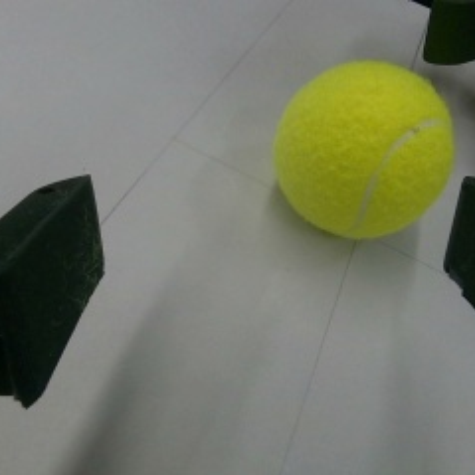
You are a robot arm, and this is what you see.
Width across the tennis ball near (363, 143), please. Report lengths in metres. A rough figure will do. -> About 0.06 metres, judging by the image.
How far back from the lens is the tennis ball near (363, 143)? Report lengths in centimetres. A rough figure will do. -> 14 centimetres from the camera.
